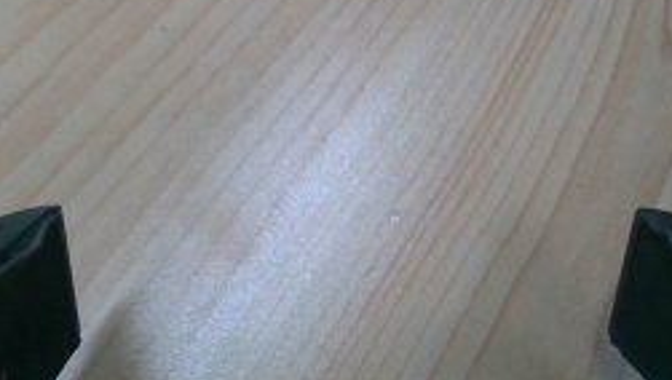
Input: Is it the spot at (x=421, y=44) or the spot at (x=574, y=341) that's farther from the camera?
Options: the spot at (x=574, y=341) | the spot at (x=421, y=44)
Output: the spot at (x=421, y=44)
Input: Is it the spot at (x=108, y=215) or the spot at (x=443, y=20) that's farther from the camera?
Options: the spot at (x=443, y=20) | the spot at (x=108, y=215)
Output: the spot at (x=443, y=20)
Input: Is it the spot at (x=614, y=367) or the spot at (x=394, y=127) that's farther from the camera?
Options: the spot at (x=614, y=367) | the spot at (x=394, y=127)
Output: the spot at (x=394, y=127)
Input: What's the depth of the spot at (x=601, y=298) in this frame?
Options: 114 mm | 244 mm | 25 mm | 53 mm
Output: 114 mm
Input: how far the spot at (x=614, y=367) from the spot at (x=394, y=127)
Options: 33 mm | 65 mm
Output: 65 mm
